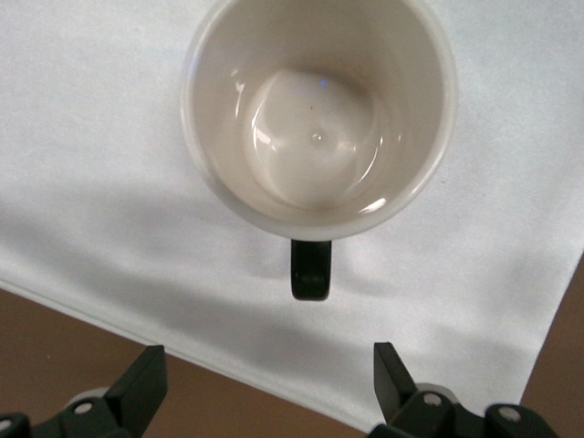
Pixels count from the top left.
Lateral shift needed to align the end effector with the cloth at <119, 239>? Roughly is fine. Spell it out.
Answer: Four inches to the left.
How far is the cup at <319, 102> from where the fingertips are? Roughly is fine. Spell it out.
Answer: Five inches.
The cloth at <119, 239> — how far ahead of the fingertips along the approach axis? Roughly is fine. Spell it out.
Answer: Two inches.
